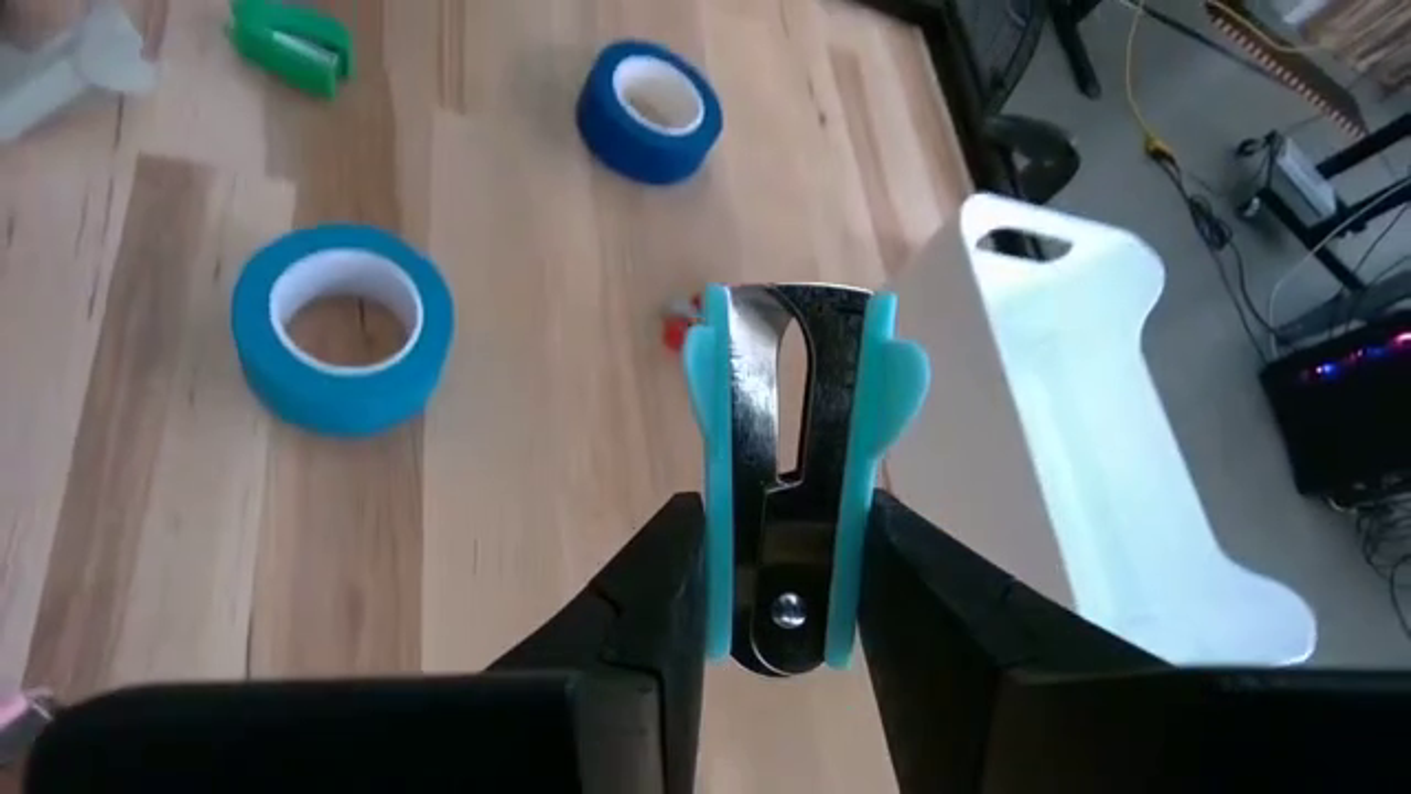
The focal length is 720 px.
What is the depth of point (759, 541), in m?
0.096
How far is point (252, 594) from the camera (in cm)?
19.6
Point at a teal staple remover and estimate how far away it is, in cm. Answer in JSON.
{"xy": [785, 519], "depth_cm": 9.6}
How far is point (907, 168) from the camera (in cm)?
42.3
